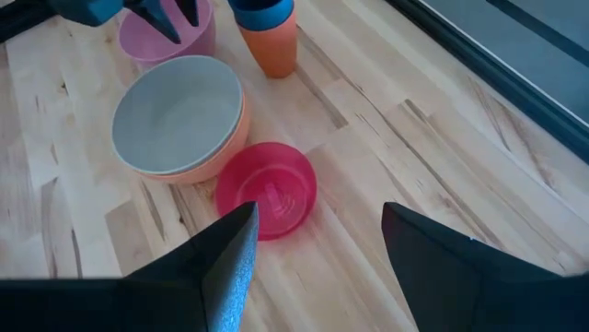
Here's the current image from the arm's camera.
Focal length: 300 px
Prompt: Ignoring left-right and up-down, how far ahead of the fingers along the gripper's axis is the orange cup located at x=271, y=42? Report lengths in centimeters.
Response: 31.6 centimeters.

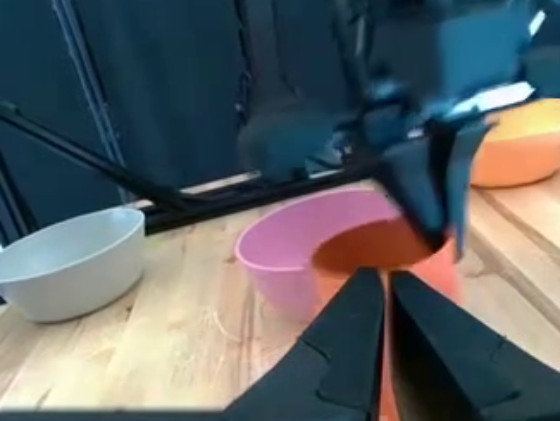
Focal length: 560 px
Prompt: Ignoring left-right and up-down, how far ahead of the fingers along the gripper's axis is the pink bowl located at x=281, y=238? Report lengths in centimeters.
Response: 36.8 centimeters.

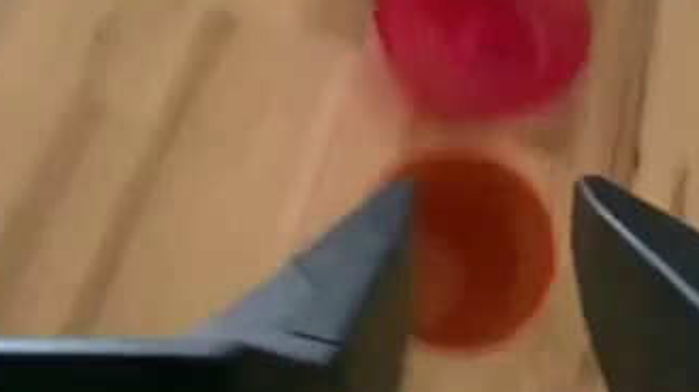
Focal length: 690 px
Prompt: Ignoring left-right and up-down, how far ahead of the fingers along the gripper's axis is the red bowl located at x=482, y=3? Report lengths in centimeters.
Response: 29.4 centimeters.

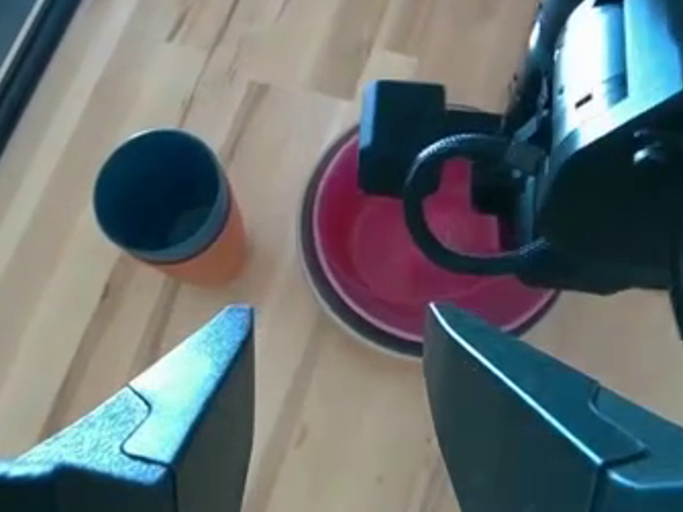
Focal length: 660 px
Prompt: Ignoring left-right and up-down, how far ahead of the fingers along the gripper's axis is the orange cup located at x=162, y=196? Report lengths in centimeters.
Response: 31.8 centimeters.

